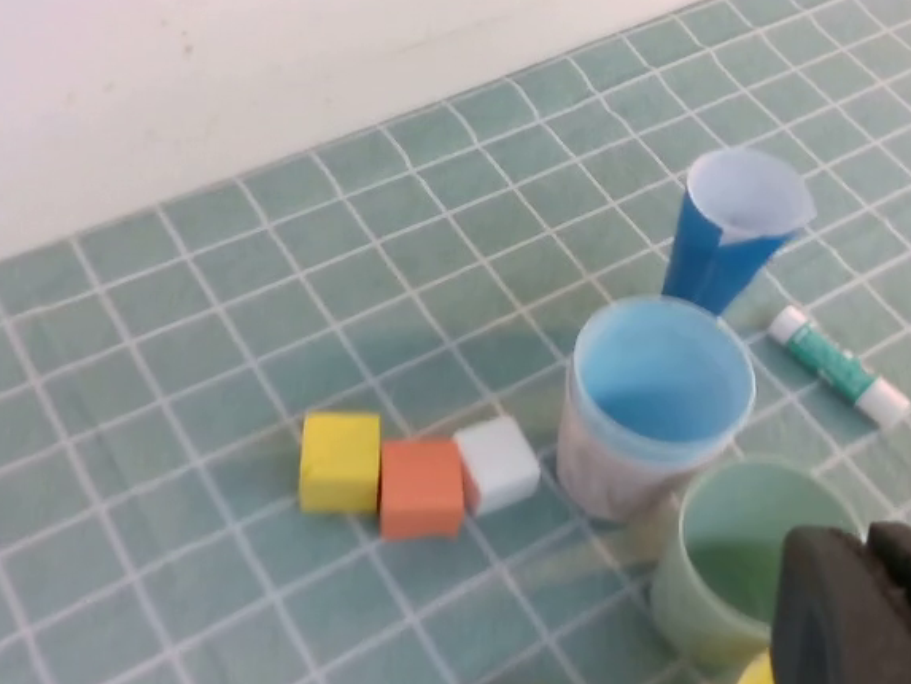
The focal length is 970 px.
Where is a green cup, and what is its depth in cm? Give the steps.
Pixel: (717, 571)
Endpoints: (668, 637), (804, 473)
Apparent span = √((804 - 668)² + (637 - 473)²) = 213 px
Real span ≈ 9.5 cm
Distance from the camera = focal length · real span / apparent span = 970 · 9.5 / 213 = 43.3 cm
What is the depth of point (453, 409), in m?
0.501
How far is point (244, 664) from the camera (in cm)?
41.4
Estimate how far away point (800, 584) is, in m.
0.108
